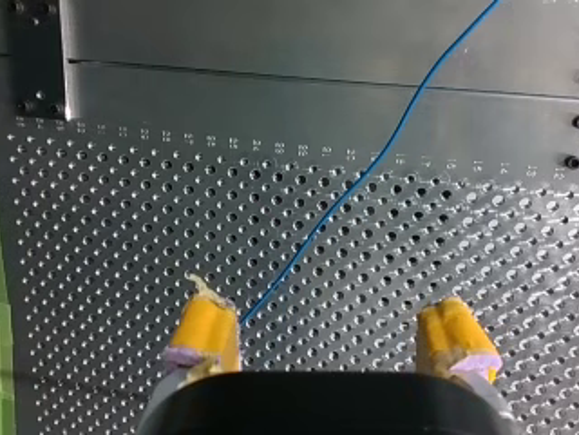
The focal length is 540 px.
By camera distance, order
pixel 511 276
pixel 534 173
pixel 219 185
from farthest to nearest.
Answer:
pixel 219 185 → pixel 511 276 → pixel 534 173

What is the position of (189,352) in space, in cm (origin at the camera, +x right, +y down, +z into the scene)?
(-2.1, 2.8, 11.3)

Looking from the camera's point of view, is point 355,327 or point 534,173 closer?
point 534,173

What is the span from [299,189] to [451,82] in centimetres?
14.7

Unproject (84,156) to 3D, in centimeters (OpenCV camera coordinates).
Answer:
(-18.3, -5.4, 50.3)

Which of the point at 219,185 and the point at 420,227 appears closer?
the point at 420,227

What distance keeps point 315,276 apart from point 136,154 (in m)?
0.189

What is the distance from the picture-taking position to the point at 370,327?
1.561ft

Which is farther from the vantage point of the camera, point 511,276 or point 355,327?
point 355,327

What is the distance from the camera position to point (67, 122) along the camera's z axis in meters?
0.495

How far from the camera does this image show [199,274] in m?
0.504

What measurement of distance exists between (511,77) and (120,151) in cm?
32.7

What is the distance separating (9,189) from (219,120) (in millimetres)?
221

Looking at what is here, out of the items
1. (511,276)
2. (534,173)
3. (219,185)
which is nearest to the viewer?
(534,173)

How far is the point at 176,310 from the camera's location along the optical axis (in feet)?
1.704

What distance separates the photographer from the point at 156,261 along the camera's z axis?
511 mm

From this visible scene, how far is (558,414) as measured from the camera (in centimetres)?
45.5

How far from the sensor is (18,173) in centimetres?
52.0

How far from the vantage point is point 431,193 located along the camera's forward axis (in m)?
0.432

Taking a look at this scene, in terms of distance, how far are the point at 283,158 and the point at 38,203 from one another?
243 mm

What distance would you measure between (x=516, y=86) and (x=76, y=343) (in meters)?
0.469

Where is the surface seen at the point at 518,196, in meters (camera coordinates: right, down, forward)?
(0.178, -0.016, 0.416)

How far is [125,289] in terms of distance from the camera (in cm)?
52.7
